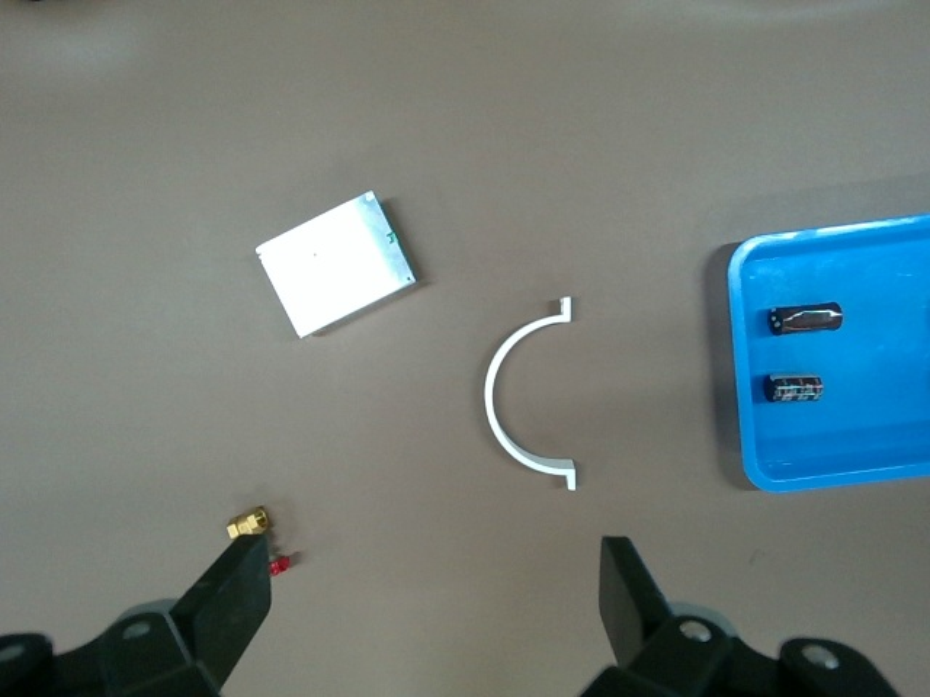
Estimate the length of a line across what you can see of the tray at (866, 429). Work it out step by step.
Physical size ≈ 26.1 cm
Edge pixels: (827, 228), (845, 484)
Size in pixels = sqrt((845 - 827)^2 + (484 - 228)^2) = 257 px
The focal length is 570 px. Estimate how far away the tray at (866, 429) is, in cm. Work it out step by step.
Depth = focal length * physical size / size in pixels = 570 * 26.1 / 257 = 57.9 cm
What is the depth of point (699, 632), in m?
0.103
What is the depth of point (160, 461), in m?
0.611
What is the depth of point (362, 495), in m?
0.611
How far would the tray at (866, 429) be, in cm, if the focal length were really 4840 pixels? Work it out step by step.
Depth = focal length * physical size / size in pixels = 4840 * 26.1 / 257 = 491.5 cm
